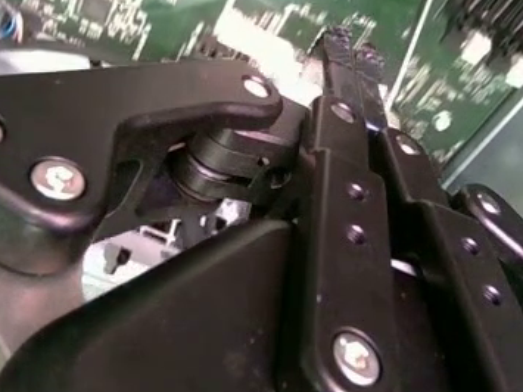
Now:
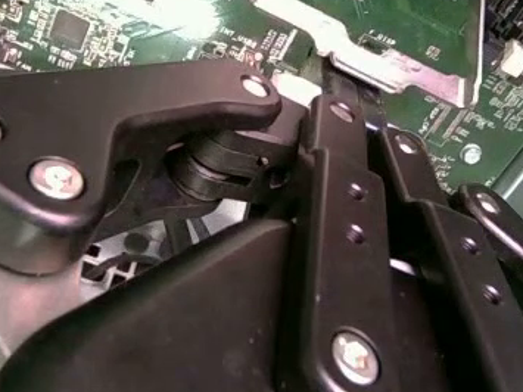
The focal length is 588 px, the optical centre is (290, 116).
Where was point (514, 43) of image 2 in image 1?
[476, 33]
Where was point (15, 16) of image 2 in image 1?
out of view
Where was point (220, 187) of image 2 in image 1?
moved
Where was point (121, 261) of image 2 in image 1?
hidden
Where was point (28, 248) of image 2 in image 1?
on the gripper
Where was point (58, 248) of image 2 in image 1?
on the gripper
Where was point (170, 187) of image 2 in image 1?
on the gripper
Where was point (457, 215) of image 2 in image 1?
on the gripper
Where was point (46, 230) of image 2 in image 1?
on the gripper
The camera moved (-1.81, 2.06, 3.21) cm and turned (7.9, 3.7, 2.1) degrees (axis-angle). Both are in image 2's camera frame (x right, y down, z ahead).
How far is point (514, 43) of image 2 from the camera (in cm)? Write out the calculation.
Match in image 1: (476, 33)
Lens distortion: small
Without the rotation = (476, 33) rotated by (-7.9, -3.7, -2.1) degrees = (432, 110)
Shift in x = 432 − 514 = -82 px
Pixels from centre = 432 − 290 = 142 px
Depth = (focal length × move right − pixels from centre × move ahead) ÷ shift = (588 × (-1.81) − 142 × 3.21) ÷ (-82) = (-1064.28 − 455.82) ÷ (-82) = -1520.1 ÷ (-82) = 18.5 cm
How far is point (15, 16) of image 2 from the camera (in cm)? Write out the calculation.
Match in image 1: out of view, so can't triangulate
Depth by eye ≈ 19.0 cm
